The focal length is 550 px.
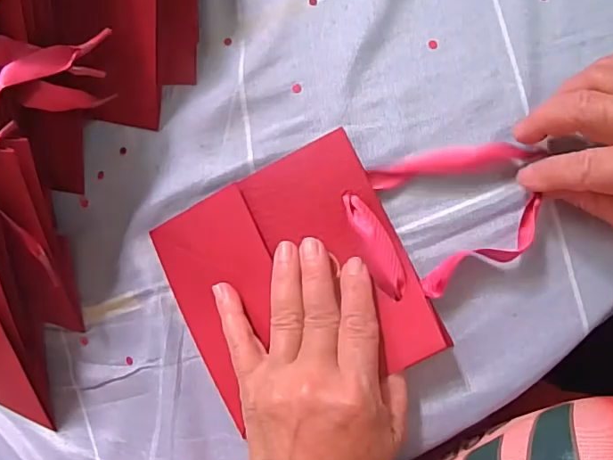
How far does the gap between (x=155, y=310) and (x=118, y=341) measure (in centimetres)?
3.9

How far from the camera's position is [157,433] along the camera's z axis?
330 millimetres

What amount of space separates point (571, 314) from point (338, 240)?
0.454 ft

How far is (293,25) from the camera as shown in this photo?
0.32m

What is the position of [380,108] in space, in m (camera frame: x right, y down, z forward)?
(0.042, -0.070, 0.308)

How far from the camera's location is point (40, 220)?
0.29 m

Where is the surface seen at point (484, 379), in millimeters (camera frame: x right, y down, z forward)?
(96, 85, 286)

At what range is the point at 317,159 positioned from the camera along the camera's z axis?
310 millimetres

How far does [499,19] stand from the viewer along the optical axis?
0.29m

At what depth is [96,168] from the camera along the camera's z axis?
348mm

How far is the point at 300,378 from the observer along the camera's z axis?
260mm

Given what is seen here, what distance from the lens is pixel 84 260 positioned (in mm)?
342

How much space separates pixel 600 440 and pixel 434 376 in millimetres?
101

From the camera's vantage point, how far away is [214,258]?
0.32 meters

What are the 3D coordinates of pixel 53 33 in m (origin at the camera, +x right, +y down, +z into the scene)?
(-0.153, -0.108, 0.284)
